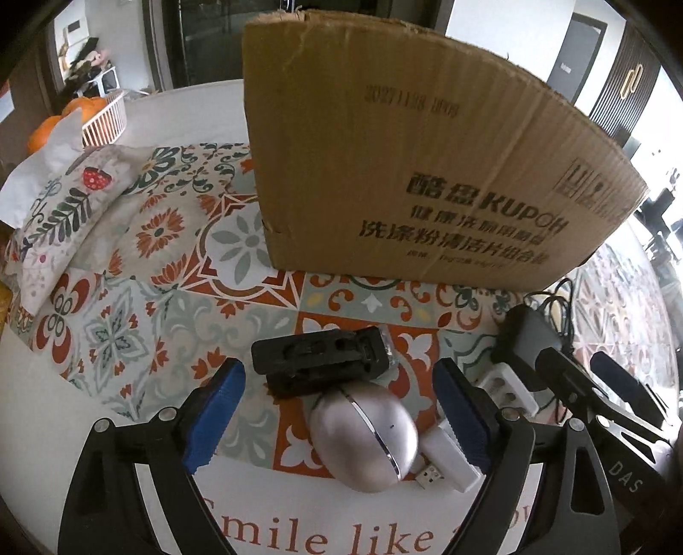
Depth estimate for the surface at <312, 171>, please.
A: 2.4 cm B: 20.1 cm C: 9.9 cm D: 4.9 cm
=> C
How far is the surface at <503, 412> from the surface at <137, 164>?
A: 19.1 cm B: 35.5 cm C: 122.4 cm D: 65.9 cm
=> B
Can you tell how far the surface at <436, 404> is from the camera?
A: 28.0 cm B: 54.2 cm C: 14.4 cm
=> C
